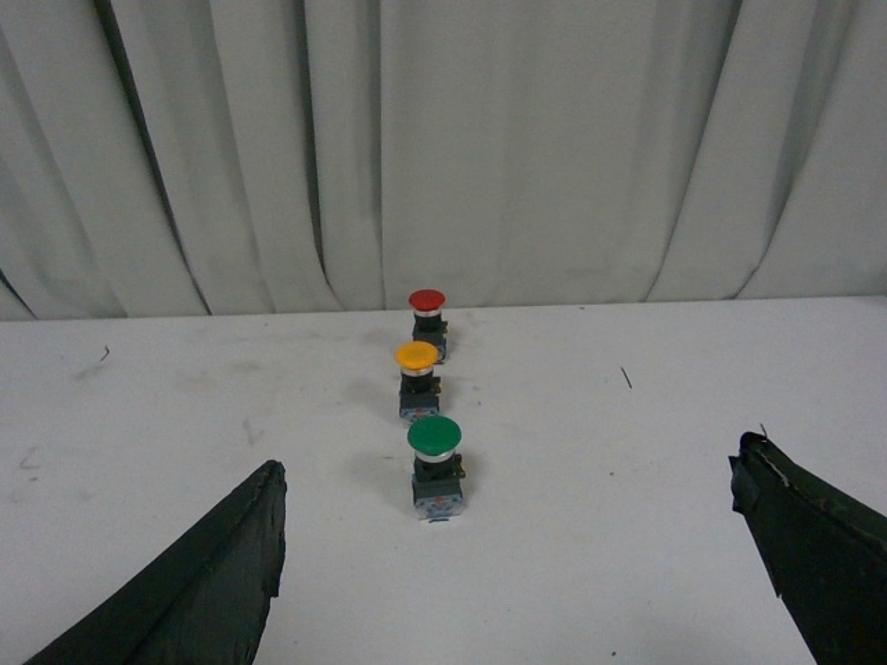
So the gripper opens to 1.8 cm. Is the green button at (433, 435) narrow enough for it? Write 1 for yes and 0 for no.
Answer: 0
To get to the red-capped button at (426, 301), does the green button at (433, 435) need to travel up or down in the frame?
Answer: up
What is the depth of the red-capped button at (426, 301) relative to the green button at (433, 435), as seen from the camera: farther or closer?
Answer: farther
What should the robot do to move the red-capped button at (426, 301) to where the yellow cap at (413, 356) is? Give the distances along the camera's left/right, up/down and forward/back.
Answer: left 0.8 cm, down 5.5 cm, back 9.0 cm
